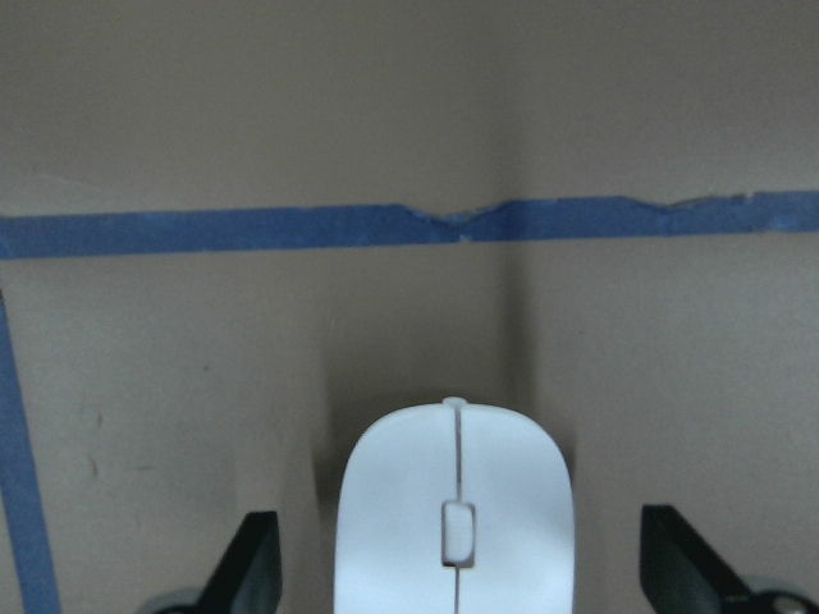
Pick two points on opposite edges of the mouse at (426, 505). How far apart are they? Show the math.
Actual size ≈ 5.6 cm
Edge pixels: (339, 505), (572, 505)
Size in pixels = 572 − 339 = 233 px
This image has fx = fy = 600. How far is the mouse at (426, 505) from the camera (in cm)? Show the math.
Depth = focal length × actual size ÷ size in pixels = 600 × 5.6 ÷ 233 = 14.4 cm
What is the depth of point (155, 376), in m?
0.151
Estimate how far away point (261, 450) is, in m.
0.157
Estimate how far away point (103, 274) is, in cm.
14.5
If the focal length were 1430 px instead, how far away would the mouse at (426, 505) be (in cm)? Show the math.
Depth = focal length × actual size ÷ size in pixels = 1430 × 5.6 ÷ 233 = 34.4 cm
